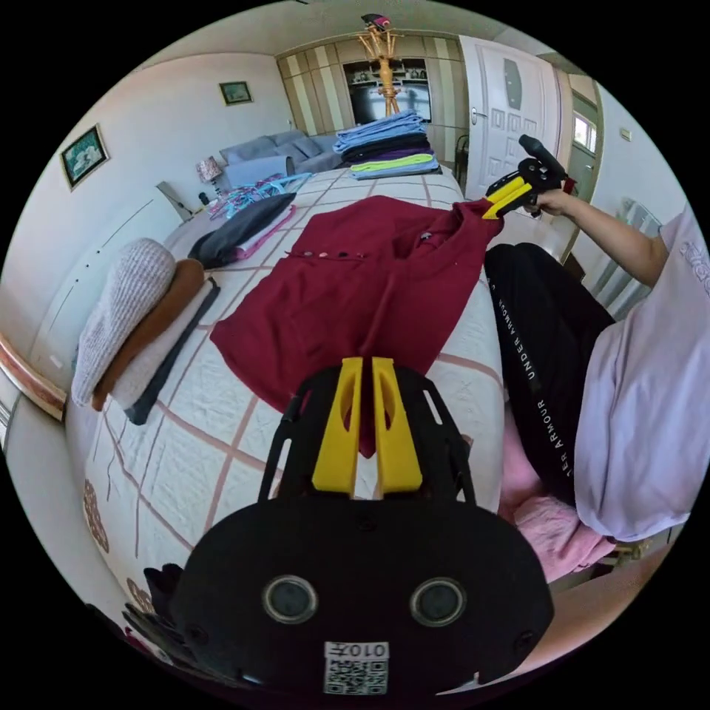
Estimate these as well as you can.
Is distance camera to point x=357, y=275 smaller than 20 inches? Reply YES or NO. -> YES
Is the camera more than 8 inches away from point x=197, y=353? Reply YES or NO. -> YES
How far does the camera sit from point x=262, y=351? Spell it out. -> twelve inches
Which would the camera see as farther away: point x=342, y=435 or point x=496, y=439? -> point x=496, y=439
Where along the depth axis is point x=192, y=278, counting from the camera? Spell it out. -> fourteen inches
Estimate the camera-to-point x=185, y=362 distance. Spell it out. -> fourteen inches
